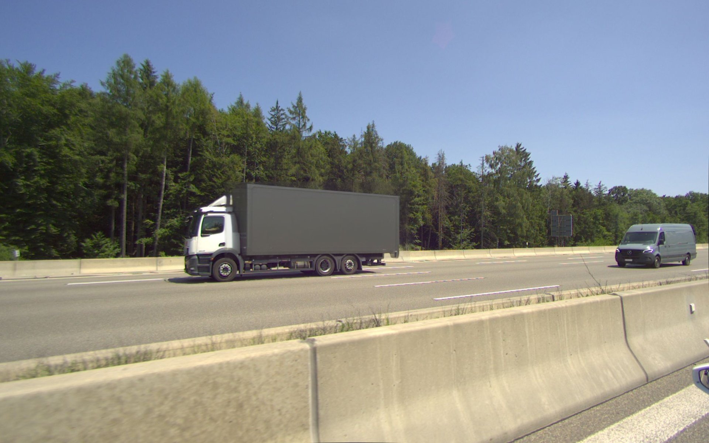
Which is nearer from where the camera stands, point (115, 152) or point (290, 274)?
point (290, 274)

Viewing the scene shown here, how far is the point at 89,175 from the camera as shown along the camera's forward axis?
50222mm

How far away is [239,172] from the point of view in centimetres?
4598

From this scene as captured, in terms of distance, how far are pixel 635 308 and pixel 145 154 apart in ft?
205

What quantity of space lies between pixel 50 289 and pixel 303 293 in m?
8.77

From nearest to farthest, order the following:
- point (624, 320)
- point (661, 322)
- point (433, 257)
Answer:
point (624, 320) → point (661, 322) → point (433, 257)

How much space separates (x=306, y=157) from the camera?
53503 mm

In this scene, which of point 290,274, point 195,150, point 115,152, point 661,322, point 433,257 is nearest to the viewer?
point 661,322

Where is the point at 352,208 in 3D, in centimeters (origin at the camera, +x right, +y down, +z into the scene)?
(-26, -75, 1828)

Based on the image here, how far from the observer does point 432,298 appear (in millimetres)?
9874

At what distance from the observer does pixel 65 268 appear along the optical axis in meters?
18.7

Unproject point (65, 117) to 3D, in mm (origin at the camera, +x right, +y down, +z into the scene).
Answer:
(-33157, -11597, 41347)

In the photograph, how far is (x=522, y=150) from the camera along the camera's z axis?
79.4 m

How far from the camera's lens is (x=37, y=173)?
3945cm

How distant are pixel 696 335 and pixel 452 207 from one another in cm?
6259

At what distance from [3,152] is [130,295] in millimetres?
40528

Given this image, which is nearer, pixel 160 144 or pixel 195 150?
pixel 160 144

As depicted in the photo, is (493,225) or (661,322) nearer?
(661,322)

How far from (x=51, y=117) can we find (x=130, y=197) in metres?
18.6

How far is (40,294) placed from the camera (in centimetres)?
1126

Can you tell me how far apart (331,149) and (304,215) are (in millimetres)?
45090

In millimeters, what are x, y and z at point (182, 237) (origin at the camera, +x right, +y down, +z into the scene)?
(-22201, 1631, 46367)

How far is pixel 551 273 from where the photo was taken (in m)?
16.3
